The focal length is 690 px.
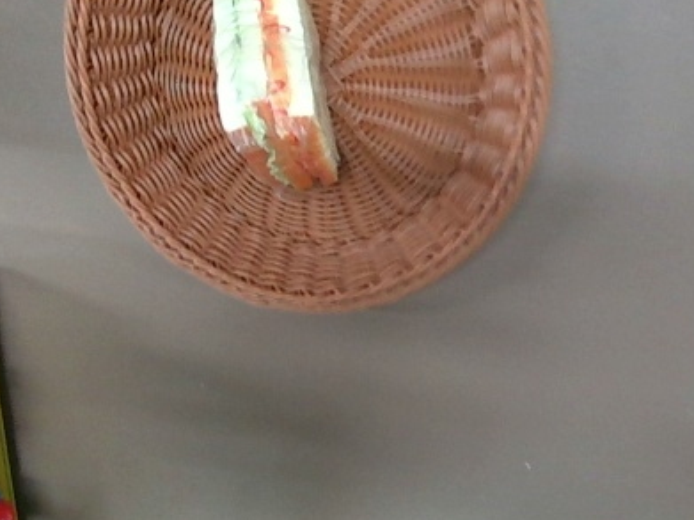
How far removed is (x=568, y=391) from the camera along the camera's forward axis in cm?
51.3

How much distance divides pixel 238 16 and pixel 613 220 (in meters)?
0.275

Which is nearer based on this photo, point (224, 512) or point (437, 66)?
point (437, 66)

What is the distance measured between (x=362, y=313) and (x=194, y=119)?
0.594 feet

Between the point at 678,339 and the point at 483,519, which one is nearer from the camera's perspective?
the point at 678,339

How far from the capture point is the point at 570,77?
0.447 meters

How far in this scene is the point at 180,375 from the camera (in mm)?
569

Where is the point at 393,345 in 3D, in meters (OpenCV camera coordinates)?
(0.036, 0.066, 0.527)

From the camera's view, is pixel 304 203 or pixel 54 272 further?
pixel 54 272

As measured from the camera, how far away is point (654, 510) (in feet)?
1.742

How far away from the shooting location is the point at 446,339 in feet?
1.699

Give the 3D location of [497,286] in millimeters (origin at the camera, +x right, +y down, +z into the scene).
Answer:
(111, 20, 498)

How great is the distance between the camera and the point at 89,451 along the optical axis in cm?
60.8

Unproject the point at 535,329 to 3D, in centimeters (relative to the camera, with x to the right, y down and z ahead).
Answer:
(14.0, 5.2, 50.2)

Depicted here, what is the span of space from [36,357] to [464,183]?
382mm

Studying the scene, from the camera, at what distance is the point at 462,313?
509mm

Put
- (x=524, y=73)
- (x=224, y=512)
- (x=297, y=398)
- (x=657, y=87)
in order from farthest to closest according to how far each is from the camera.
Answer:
(x=224, y=512) > (x=297, y=398) > (x=657, y=87) > (x=524, y=73)

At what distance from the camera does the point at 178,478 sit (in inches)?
23.68

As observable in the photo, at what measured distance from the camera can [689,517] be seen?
1.729ft

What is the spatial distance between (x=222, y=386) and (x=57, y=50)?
27.1 cm

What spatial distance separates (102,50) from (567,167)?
1.011 feet

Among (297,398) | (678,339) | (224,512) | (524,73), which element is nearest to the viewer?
(524,73)

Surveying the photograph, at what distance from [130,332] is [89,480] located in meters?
0.159
